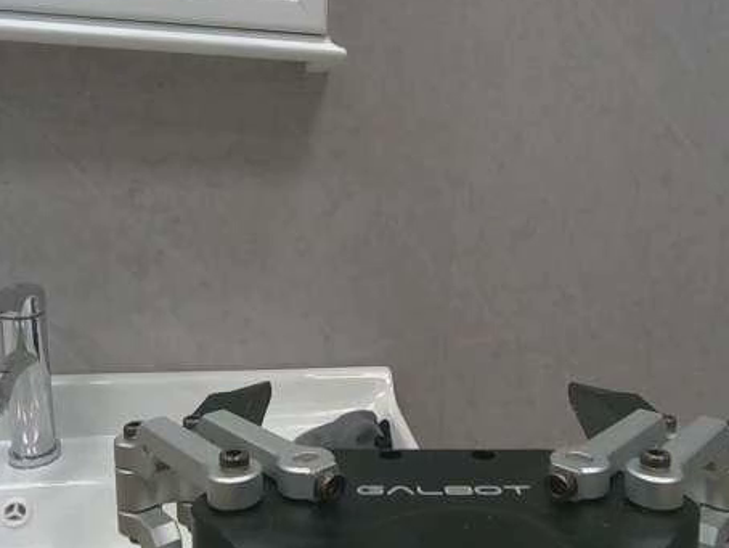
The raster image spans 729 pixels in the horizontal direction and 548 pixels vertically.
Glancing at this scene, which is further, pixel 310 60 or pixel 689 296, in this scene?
pixel 689 296

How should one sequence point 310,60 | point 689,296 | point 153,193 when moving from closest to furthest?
point 310,60 < point 153,193 < point 689,296

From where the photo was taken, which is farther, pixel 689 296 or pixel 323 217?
pixel 689 296

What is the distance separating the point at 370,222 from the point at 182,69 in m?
0.280

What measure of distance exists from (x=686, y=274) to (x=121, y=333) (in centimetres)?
76.1

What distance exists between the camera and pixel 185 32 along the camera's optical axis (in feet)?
1.952

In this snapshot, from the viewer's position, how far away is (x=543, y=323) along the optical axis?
0.851 meters

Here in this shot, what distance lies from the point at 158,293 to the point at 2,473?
24.2cm

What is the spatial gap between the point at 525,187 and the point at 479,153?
0.258 ft

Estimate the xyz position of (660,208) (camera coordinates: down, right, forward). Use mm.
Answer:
(-92, 411, 846)

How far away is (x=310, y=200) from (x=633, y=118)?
443 millimetres

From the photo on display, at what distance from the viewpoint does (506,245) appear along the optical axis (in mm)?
818

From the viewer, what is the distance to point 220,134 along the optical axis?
725 millimetres

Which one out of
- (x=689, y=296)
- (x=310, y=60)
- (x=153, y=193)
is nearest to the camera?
(x=310, y=60)

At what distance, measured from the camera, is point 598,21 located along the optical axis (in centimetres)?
77.5

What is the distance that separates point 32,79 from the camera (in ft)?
2.226

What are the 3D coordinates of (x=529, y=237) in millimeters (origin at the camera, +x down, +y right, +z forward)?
(-50, 219, 821)

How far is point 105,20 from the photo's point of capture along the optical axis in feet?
1.912

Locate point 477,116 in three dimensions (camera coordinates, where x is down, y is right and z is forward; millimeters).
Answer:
(-198, 142, 775)

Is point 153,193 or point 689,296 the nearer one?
point 153,193

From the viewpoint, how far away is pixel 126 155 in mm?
712

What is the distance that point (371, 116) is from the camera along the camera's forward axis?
29.60 inches

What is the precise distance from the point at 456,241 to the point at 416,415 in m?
0.241
